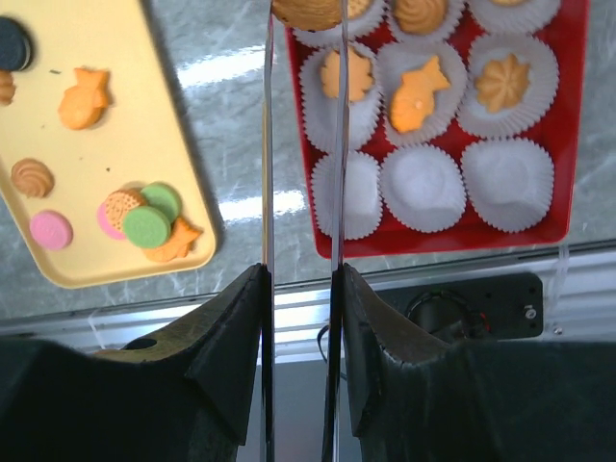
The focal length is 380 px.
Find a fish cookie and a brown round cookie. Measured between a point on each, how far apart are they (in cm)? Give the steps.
Fish cookie: at (414, 103), depth ≈ 31.2 cm
Brown round cookie: at (31, 175), depth ≈ 38.7 cm
Gap in the image plane ≈ 37.8 cm
Depth gap = 38.7 - 31.2 = 7.5 cm
Total distance = √(gap in the image plane² + depth gap²) = √(37.8² + 7.5²) = 38.5 cm
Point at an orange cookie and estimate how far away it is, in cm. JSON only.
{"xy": [120, 201], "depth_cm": 37.3}
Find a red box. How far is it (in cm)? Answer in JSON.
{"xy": [563, 34], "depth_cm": 27.1}
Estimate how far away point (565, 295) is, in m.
0.367
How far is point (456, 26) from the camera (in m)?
0.295
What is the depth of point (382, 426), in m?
0.066
